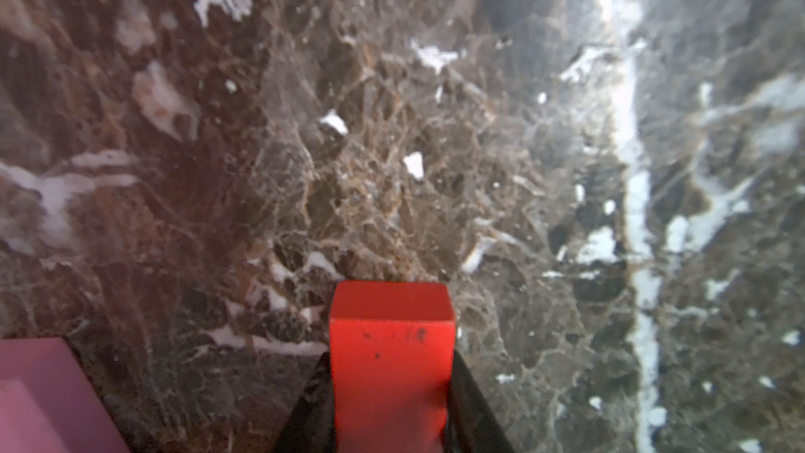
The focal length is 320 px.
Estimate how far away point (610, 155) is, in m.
0.072
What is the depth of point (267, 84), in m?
0.070
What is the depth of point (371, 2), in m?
0.063
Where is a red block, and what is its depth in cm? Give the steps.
Location: (391, 321)
Edge pixels: (333, 380), (449, 380)
Size in pixels = 449 − 333 = 116 px
Real size ≈ 2.9 cm
Depth = focal length × real size / size in pixels = 320 × 2.9 / 116 = 8.0 cm
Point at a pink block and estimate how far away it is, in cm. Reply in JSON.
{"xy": [22, 398], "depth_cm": 9.2}
